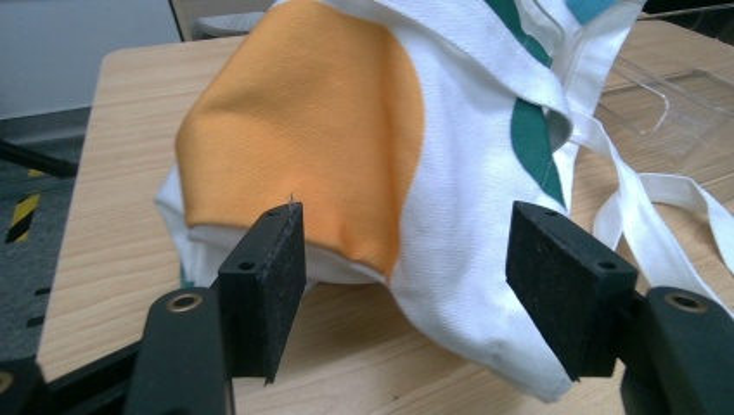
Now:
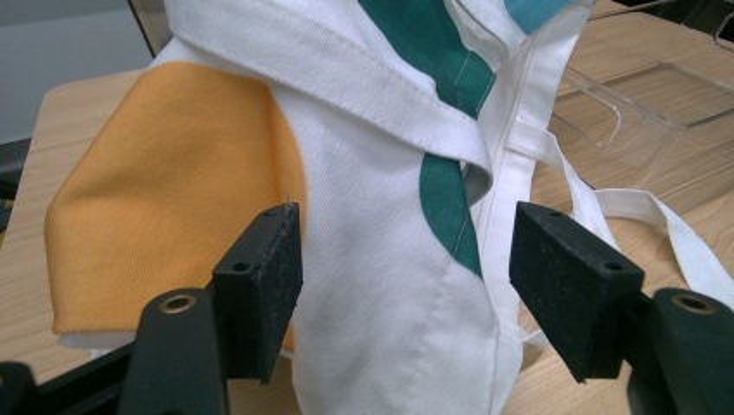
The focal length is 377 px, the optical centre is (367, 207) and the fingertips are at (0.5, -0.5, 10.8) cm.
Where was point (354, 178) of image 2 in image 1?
[459, 112]
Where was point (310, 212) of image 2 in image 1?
[427, 132]
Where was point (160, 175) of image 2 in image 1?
[280, 98]
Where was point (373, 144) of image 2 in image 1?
[473, 86]
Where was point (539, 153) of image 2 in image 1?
[583, 138]
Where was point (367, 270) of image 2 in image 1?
[469, 191]
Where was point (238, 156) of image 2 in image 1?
[346, 90]
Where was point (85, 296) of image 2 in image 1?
[219, 193]
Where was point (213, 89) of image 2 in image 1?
[333, 27]
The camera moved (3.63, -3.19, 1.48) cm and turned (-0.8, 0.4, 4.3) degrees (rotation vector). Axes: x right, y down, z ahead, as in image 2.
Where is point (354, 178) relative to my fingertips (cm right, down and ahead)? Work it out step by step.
Match in image 1: (459, 112)
Lens distortion: small
Corrected for the turn = (459, 112) rotated by (0.8, -0.4, -4.3) degrees = (449, 100)
Shift in x = 449 − 354 = 95 px
Pixels from centre = 449 − 367 = 82 px
Depth = (focal length × move right − pixels from centre × move ahead) / shift = (377 × 3.63 − 82 × 1.48) / 95 = (1368.51 − 121.36) / 95 = 1247.15 / 95 = 13.1 cm
Right of the camera = (x − centre x) × depth / focal length = (354 − 367) × 13.1 / 377 = -0.5 cm
Down from the camera = (y − centre y) × depth / focal length = (178 − 207) × 13.1 / 377 = -1.0 cm
Offset = (right, down, depth) − fingertips = (-0.5, -1.0, 13.1) − (0.5, -0.5, 10.8) = (-1.0, -0.5, 2.3) cm
Would closing now pinch that exact spot? no
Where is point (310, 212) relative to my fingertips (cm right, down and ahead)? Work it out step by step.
Match in image 1: (427, 132)
Lens distortion: small
Corrected for the turn = (427, 132) rotated by (0.8, -0.4, -4.3) degrees = (418, 122)
Shift in x = 418 − 310 = 108 px
Pixels from centre = 418 − 367 = 51 px
Depth = (focal length × move right − pixels from centre × move ahead) / shift = (377 × 3.63 − 51 × 1.48) / 108 = (1368.51 − 75.48) / 108 = 1293.03 / 108 = 12.0 cm
Right of the camera = (x − centre x) × depth / focal length = (310 − 367) × 12.0 / 377 = -1.8 cm
Down from the camera = (y − centre y) × depth / focal length = (212 − 207) × 12.0 / 377 = 0.2 cm
Offset = (right, down, depth) − fingertips = (-1.8, 0.2, 12.0) − (0.5, -0.5, 10.8) = (-2.3, 0.7, 1.2) cm
Would closing now pinch that exact spot? maybe
